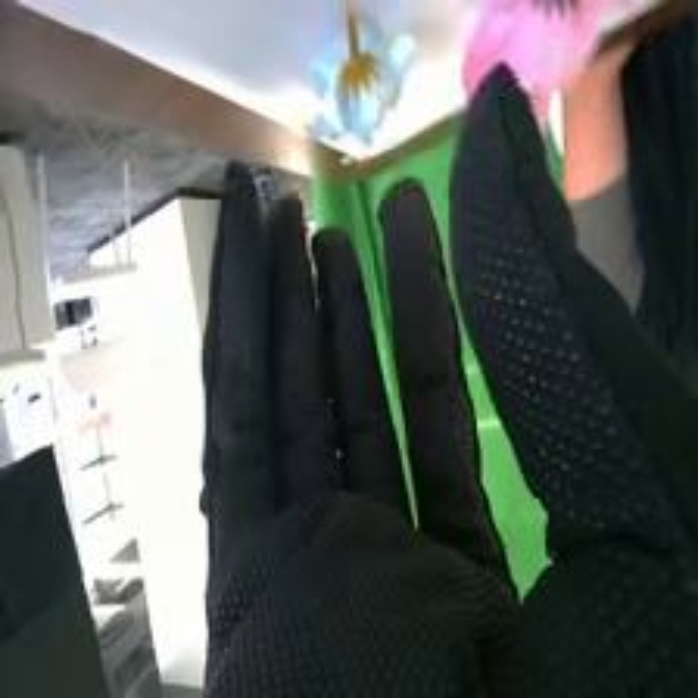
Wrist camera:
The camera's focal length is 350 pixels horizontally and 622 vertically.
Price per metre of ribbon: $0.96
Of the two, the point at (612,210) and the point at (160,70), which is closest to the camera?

The point at (160,70).

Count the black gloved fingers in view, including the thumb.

There are five black gloved fingers in view, including the thumb.

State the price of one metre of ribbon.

One metre of ribbon costs $0.96.

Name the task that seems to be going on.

Possibly handling artificial flowers

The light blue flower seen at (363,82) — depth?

12.4cm.

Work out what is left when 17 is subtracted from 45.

Subtracting 17 from 45 leaves 28.

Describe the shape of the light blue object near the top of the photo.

It is flower-shaped, with petals spreading out from its centre.

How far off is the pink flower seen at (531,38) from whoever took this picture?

13.3cm.

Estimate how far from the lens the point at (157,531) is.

301.3cm.

